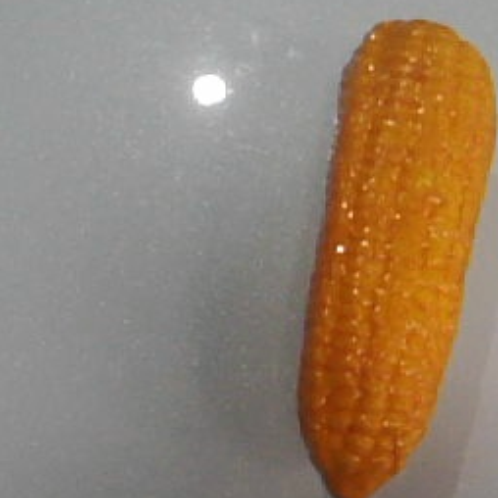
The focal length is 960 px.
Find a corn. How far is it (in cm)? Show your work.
Position in the image: (416, 138)
Endpoints: (318, 251), (463, 273)
Size in the image = sqrt((463 - 318)**2 + (273 - 251)**2) = 147 px
Physical size ~ 3.9 cm
Depth = focal length * physical size / size in the image = 960 * 3.9 / 147 = 25.5 cm
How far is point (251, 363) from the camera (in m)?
0.285
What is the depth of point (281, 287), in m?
0.292
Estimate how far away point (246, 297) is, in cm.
29.1
